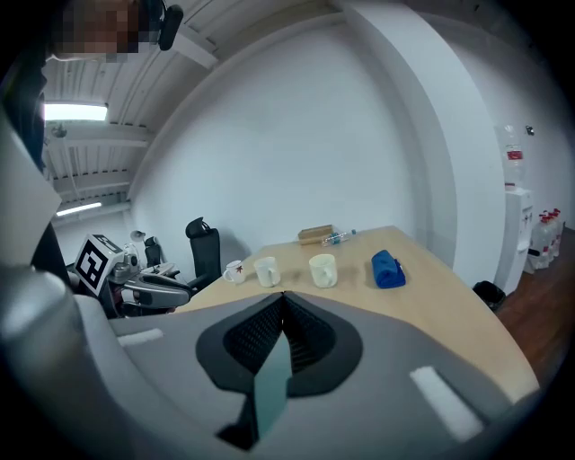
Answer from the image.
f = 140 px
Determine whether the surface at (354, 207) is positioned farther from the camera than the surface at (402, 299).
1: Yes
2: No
1
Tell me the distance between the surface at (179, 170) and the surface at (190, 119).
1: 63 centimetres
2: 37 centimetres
1
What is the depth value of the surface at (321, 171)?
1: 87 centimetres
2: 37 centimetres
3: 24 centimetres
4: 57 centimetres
1
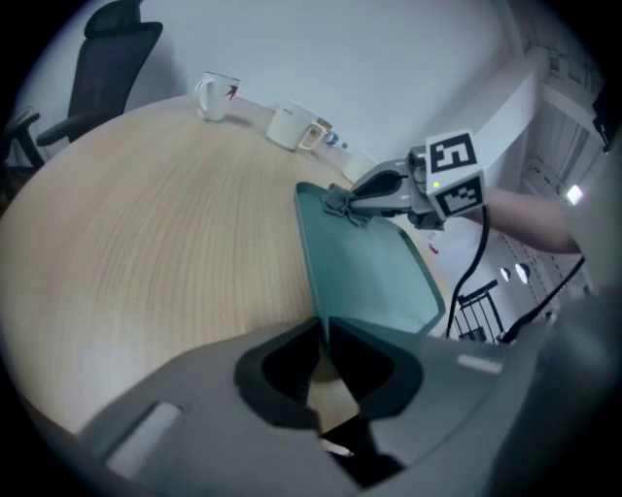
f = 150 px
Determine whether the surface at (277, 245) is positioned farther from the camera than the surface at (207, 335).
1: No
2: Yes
2
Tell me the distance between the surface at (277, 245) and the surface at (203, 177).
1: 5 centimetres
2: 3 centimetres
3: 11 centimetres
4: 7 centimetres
3
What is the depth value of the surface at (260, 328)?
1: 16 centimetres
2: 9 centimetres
2
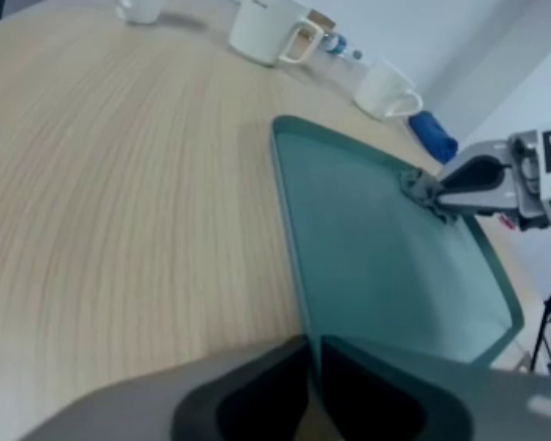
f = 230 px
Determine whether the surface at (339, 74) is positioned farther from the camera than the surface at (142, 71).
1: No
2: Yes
2
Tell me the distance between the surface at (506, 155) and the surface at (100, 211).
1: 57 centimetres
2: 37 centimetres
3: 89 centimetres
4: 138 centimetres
2
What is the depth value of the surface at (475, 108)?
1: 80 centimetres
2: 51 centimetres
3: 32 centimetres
1
